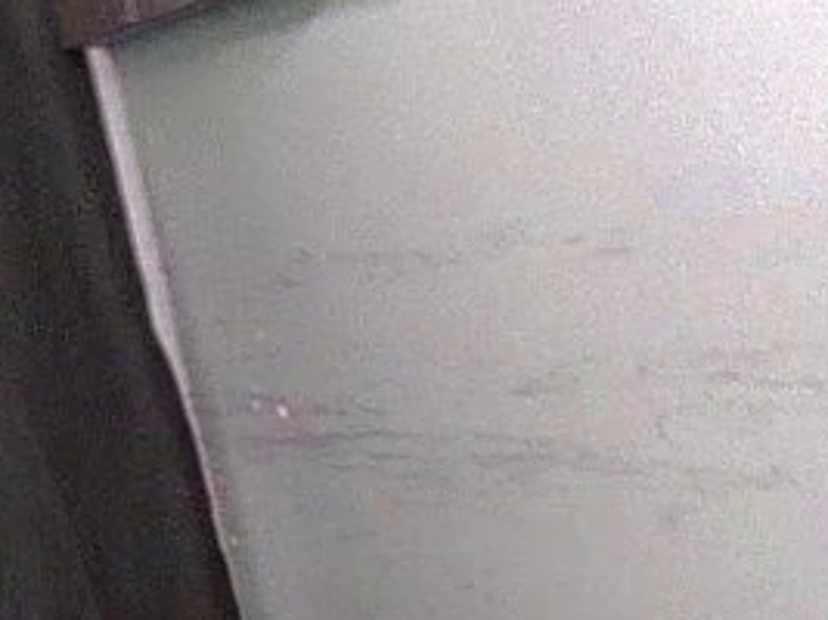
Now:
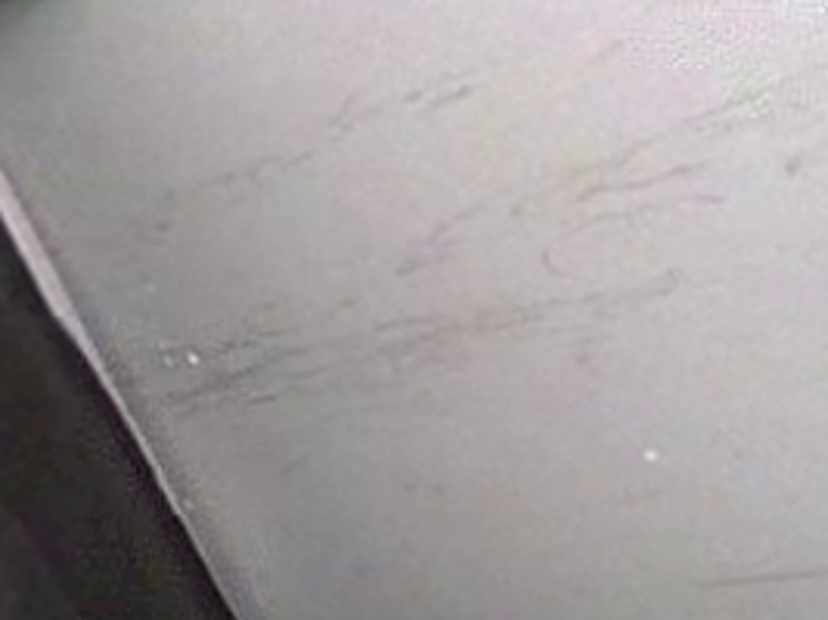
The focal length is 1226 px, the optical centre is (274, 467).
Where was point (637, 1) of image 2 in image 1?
[819, 221]
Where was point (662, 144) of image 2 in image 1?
[803, 354]
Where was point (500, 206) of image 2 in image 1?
[630, 362]
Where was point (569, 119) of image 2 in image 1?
[721, 305]
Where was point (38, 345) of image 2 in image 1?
[135, 358]
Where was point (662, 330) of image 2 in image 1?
[751, 518]
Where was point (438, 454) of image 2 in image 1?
[498, 566]
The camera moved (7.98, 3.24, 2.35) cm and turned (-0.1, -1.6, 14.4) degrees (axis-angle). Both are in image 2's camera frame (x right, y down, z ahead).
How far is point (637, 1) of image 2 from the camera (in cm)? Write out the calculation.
Same point in image 1: (819, 221)
Lens distortion: small
With the camera's turn undone = (819, 221) rotated by (0.1, 1.6, -14.4) degrees = (780, 82)
Shift in x = 780 − 637 = 143 px
Pixels from centre = 780 − 274 = 506 px
Depth = (focal length × move right − pixels from centre × move ahead) ÷ shift = (1226 × 7.98 − 506 × 2.35) ÷ 143 = (9783.48 − 1189.1) ÷ 143 = 8594.38 ÷ 143 = 60.1 cm
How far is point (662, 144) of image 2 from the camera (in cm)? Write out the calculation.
Same point in image 1: (803, 354)
Lens distortion: small
With the camera's turn undone = (803, 354) rotated by (0.1, 1.6, -14.4) degrees = (798, 217)
Shift in x = 798 − 662 = 136 px
Pixels from centre = 798 − 274 = 524 px
Depth = (focal length × move right − pixels from centre × move ahead) ÷ shift = (1226 × 7.98 − 524 × 2.35) ÷ 136 = (9783.48 − 1231.4) ÷ 136 = 8552.08 ÷ 136 = 62.9 cm
